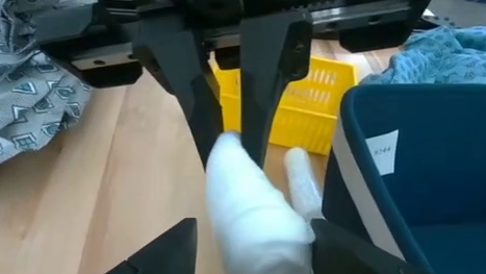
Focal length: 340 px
nearest to the jaws — the small yellow basket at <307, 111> or the white roll at <263, 234>?
the white roll
